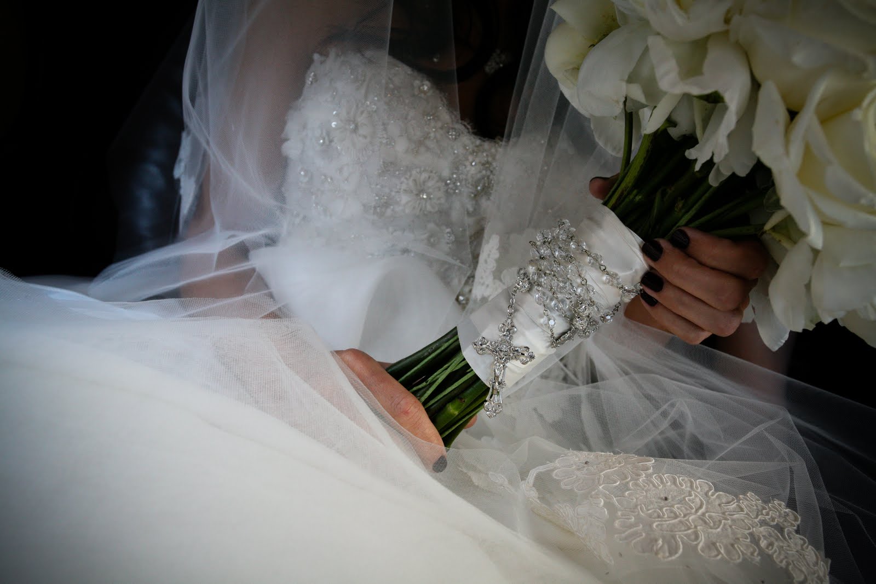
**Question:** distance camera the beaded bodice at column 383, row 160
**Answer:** Roughly 494 millimetres

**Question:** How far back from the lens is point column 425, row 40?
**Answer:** Roughly 495 millimetres

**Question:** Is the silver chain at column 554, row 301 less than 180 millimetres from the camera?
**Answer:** No

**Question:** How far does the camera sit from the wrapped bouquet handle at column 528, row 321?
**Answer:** Roughly 361 millimetres

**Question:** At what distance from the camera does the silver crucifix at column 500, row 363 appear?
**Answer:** Roughly 361 millimetres

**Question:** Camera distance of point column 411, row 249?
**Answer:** Roughly 516 millimetres

